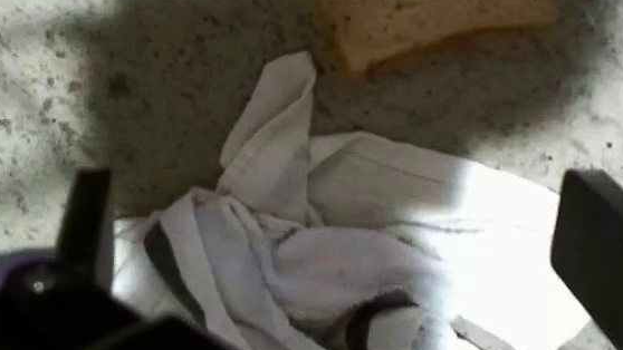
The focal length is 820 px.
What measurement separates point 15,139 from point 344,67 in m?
0.20

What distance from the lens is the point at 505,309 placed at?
0.43 m

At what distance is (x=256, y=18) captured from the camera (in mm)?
390

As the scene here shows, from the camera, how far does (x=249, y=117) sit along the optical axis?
0.41 meters

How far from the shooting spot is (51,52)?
1.364 feet

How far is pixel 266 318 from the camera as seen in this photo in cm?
42.5

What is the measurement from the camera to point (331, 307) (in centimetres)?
43.3

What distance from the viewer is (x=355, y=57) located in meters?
0.38

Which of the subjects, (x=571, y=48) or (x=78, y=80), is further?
(x=78, y=80)

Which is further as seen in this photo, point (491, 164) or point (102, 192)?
point (491, 164)

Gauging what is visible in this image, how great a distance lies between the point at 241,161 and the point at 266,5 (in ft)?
0.26

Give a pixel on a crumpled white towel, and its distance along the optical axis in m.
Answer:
[351,261], 0.424 m

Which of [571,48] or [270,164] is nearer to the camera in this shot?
[571,48]

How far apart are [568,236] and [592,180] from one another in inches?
0.54

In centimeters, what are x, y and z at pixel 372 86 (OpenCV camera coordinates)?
(2.8, -4.3, 39.7)

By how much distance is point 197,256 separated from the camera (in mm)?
411

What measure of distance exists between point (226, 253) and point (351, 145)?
83mm

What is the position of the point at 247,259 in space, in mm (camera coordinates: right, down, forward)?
(-33, 42, 419)
